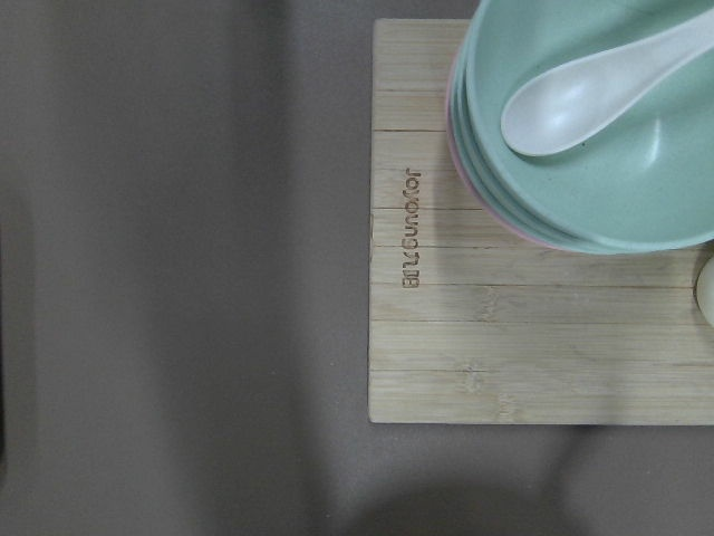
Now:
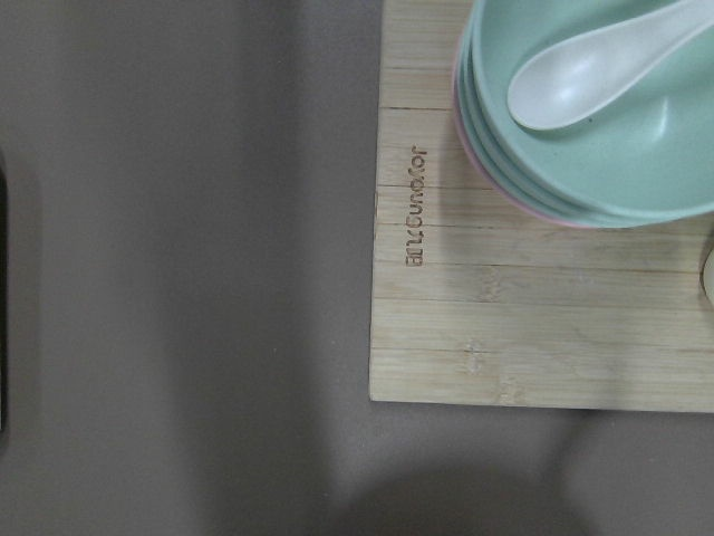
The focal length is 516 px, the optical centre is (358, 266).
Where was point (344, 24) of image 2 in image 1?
[335, 46]
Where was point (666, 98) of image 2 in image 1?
[658, 122]
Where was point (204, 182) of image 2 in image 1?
[198, 208]
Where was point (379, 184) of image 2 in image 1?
[374, 207]
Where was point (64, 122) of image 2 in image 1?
[54, 150]
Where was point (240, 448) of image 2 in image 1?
[241, 472]
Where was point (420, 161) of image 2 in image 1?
[414, 183]
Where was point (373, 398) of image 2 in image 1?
[372, 419]
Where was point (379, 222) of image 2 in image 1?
[375, 245]
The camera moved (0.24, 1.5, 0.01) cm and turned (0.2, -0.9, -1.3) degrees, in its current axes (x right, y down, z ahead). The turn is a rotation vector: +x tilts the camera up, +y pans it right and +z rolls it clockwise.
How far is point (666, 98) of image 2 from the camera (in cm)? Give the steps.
Same point in image 1: (658, 122)
Lens distortion: small
Corrected for the turn = (658, 122) rotated by (-0.2, 0.9, 1.3) degrees = (672, 130)
Disparity in y = 130 - 98 = 32 px
Pixels from centre = 130 - 266 = -136 px
Depth = (focal length * move down - pixels from centre * move ahead) / disparity = (516 * 1.5 - (-136) * 0.01) / 32 = (774 - (-1.36)) / 32 = 775.36 / 32 = 24.2 cm
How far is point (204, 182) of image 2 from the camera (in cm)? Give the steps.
Same point in image 1: (198, 208)
Lens distortion: small
Corrected for the turn = (198, 208) rotated by (-0.2, 0.9, 1.3) degrees = (208, 207)
Disparity in y = 207 - 182 = 25 px
Pixels from centre = 207 - 266 = -59 px
Depth = (focal length * move down - pixels from centre * move ahead) / disparity = (516 * 1.5 - (-59) * 0.01) / 25 = (774 - (-0.59)) / 25 = 774.59 / 25 = 31.0 cm
